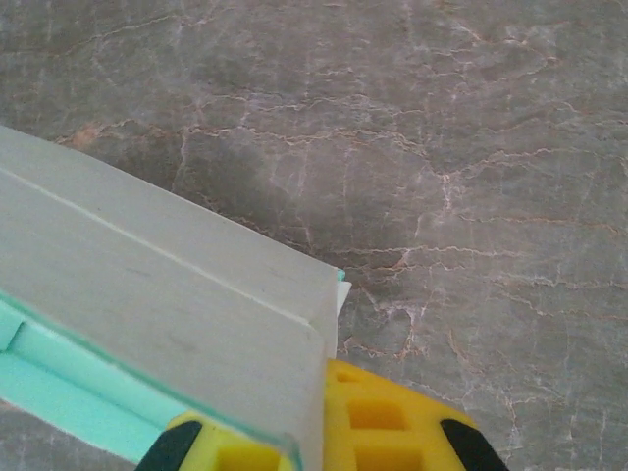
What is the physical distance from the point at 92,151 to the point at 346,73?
15.3cm

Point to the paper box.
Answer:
(148,305)

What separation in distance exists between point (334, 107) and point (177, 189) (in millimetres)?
100

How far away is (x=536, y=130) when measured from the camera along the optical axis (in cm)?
19.6

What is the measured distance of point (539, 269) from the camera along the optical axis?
0.652ft

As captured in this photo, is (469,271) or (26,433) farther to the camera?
(26,433)

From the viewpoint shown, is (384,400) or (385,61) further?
(385,61)

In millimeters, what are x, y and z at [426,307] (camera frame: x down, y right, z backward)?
(40, 58, -206)

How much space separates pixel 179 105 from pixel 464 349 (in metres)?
0.21

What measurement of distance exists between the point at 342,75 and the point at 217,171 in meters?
0.09

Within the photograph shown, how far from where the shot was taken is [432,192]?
8.00 inches

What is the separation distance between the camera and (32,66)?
8.85 inches

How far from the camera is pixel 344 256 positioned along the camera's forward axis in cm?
21.0

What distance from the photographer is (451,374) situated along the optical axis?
0.21 meters

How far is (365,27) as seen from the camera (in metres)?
0.20

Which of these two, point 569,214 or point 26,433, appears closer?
point 569,214

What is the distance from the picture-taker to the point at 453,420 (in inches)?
2.50

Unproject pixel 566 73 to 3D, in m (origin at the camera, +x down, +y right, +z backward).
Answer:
(-0.081, 0.127, -0.194)
